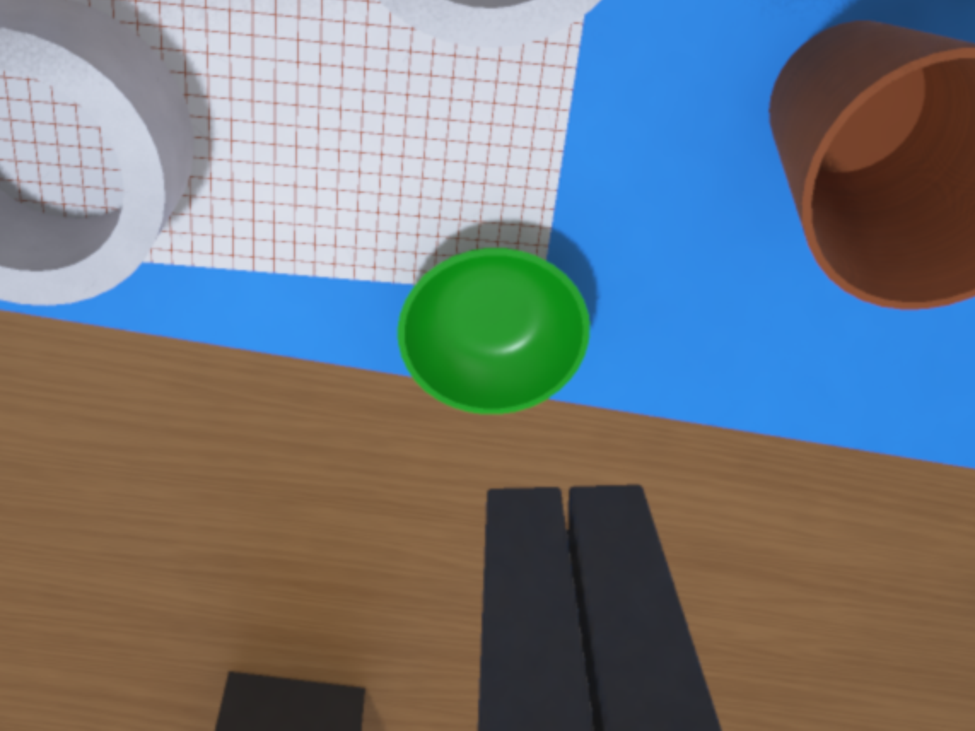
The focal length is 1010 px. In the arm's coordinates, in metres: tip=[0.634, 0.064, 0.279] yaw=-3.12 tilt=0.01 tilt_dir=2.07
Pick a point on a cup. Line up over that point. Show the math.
Cup: pixel (907, 161)
Where the gripper would land: (491, 28)
Error right in the picture ≈ 0.167 m
Error up in the picture ≈ -0.066 m
Picture right, in the arm's axes = (cos(yaw), sin(yaw)) = (cos(-3.12), sin(-3.12)) = (-1.000, -0.022)
Picture up, in the arm's axes = (-sin(yaw), cos(yaw)) = (0.022, -1.000)
Move = error right * picture right + error up * picture up = 0.167 * (-1.000, -0.022) + (-0.066) * (0.022, -1.000) = (-0.168, 0.062) m
New position = tip + move = (0.634, 0.064) + (-0.168, 0.062) = (0.466, 0.126) m
Length of the move = sqrt((-0.168)^2 + 0.062^2) = 0.179 m
Lined up to begin with (within 0.02 m)? 0.179 >= 0.02, so no
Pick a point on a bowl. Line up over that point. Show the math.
Bowl: pixel (494, 330)
Where the gripper would land: (491, 28)
Error right in the picture ≈ 0.001 m
Error up in the picture ≈ -0.143 m
Picture right, in the arm's axes = (cos(yaw), sin(yaw)) = (cos(-3.12), sin(-3.12)) = (-1.000, -0.022)
Picture up, in the arm's axes = (-sin(yaw), cos(yaw)) = (0.022, -1.000)
Move = error right * picture right + error up * picture up = 0.001 * (-1.000, -0.022) + (-0.143) * (0.022, -1.000) = (-0.004, 0.143) m
New position = tip + move = (0.634, 0.064) + (-0.004, 0.143) = (0.630, 0.207) m
Length of the move = sqrt((-0.004)^2 + 0.143^2) = 0.143 m
Lined up to begin with (within 0.02 m)? 0.143 >= 0.02, so no
